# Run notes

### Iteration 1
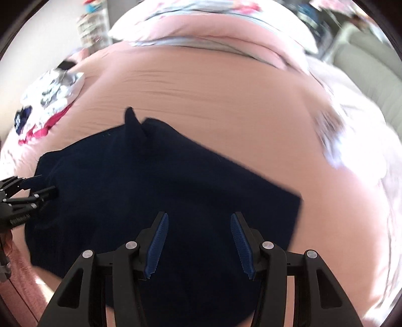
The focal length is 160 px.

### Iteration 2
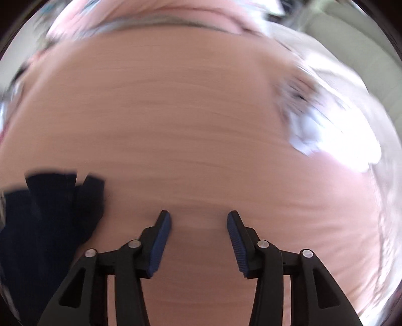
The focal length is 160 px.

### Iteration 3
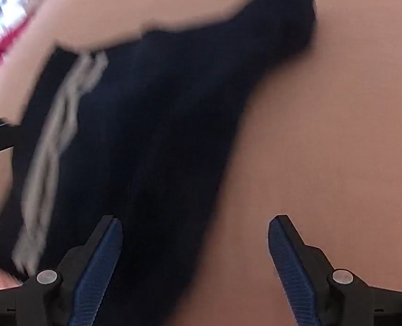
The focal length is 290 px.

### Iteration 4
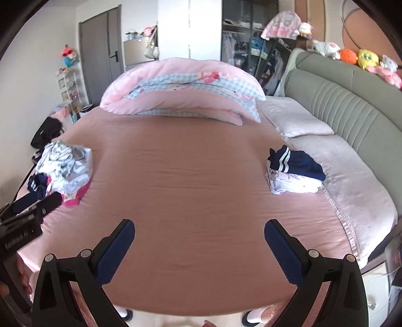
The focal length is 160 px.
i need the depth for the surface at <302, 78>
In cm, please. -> 89.6 cm
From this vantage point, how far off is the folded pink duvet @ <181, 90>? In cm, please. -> 71.3 cm
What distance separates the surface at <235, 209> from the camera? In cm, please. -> 41.8 cm
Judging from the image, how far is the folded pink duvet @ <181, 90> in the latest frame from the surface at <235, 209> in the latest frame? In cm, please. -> 63.3 cm
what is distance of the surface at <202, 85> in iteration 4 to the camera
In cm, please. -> 70.8 cm
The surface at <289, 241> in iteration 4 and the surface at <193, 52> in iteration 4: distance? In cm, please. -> 202.1 cm
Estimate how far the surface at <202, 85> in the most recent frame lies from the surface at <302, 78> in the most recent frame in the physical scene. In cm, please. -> 91.4 cm
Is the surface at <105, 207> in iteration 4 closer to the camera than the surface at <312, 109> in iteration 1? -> no
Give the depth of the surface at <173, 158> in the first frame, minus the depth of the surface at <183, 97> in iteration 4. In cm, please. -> -52.6 cm
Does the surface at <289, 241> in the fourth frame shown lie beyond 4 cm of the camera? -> yes
